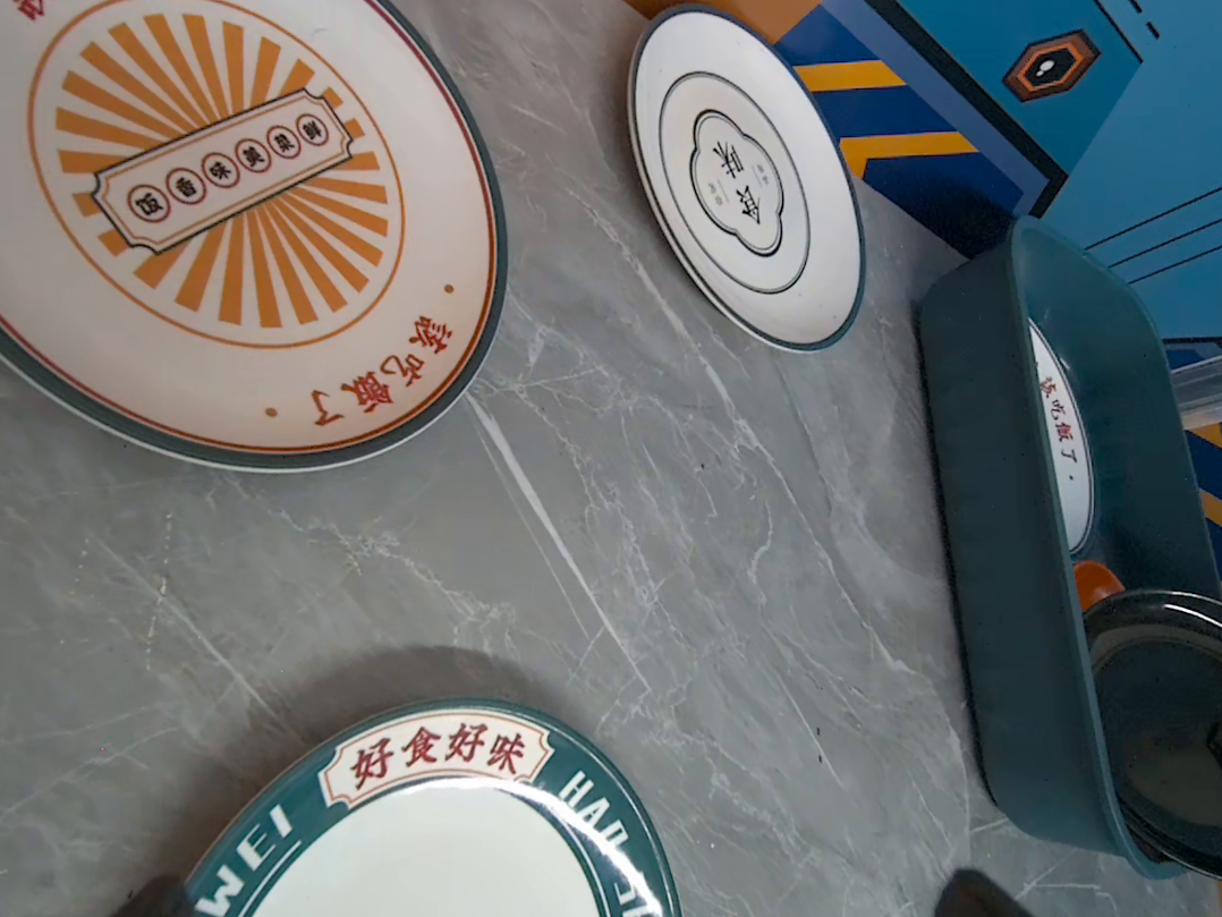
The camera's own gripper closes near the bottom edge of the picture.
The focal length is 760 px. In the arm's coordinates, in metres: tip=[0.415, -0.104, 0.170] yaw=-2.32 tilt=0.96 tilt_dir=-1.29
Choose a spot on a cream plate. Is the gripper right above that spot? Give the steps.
Cream plate: pixel (185, 168)
Going straight down, the gripper lands at: (262, 829)
Error right in the picture ~ -0.042 m
Error up in the picture ~ 0.179 m
Picture right, in the arm's axes = (cos(yaw), sin(yaw)) = (cos(-2.32), sin(-2.32)) = (-0.681, -0.732)
Picture up, in the arm's axes = (-sin(yaw), cos(yaw)) = (0.732, -0.681)
Move = error right * picture right + error up * picture up = -0.042 * (-0.681, -0.732) + 0.179 * (0.732, -0.681) = (0.160, -0.091) m
Goal = tip + move = (0.415, -0.104) + (0.160, -0.091) = (0.575, -0.195) m
Length of the move = sqrt(0.160**2 + (-0.091)**2) = 0.184 m
Lined up (within 0.02 m)? 0.184 >= 0.02, so no
